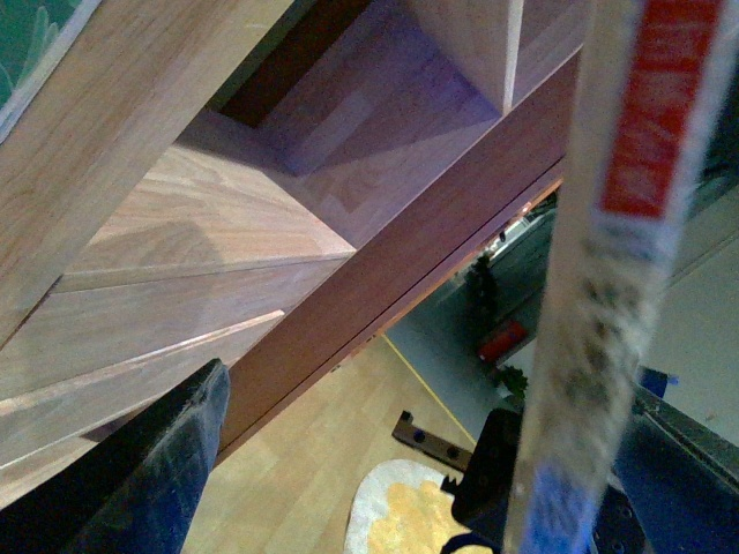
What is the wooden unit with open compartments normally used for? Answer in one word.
Storage
Which is at a greater distance from the camera, the spot at column 316, row 164 or the spot at column 54, row 382?
The spot at column 316, row 164.
The spot at column 103, row 97 is how far from the camera in mm?
About 185 mm.
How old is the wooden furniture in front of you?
I can't tell its age from this photo.
Let me know whether the spot at column 82, row 180 is farther from the camera than 80 mm. (Y/N)
Y.
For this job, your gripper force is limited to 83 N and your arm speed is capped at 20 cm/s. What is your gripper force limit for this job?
My gripper force limit is 83 N.
Tell me the distance from the viewpoint to the light wooden shelf at column 207, row 218. Measure in mm.
About 436 mm.
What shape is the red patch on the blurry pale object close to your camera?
Roughly rectangular.
